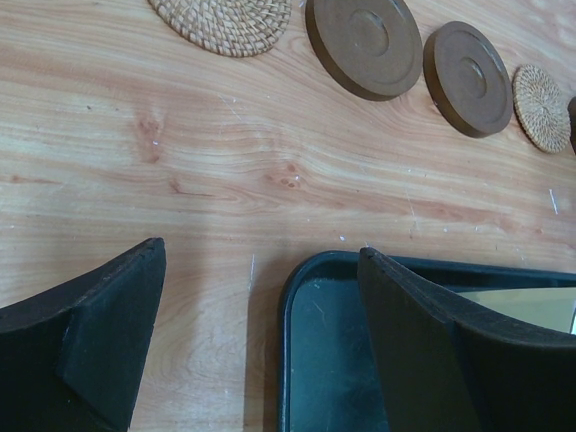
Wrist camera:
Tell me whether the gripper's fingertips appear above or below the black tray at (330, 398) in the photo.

Above

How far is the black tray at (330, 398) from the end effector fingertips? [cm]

13.7

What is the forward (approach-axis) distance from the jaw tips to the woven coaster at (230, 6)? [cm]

17.7

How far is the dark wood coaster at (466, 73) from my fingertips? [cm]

30.7

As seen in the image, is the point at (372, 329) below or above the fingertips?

Below

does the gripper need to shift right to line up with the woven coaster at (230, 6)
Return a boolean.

False

